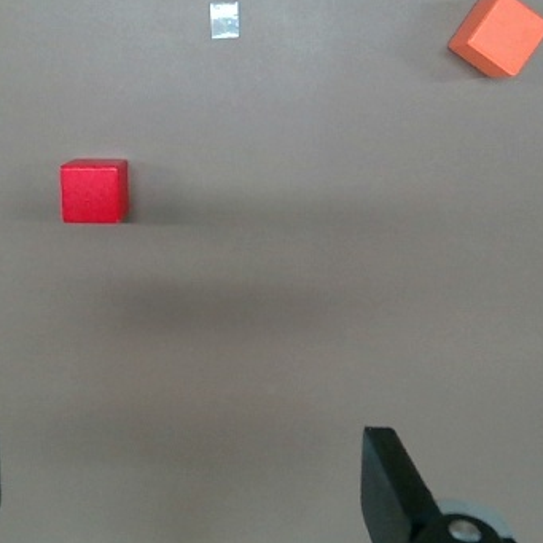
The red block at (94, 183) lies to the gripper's left.
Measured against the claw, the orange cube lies right.
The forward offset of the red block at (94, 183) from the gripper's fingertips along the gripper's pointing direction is 0.354 m.
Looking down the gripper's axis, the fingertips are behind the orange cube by 0.342 m.
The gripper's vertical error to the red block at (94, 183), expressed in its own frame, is 0.051 m up.
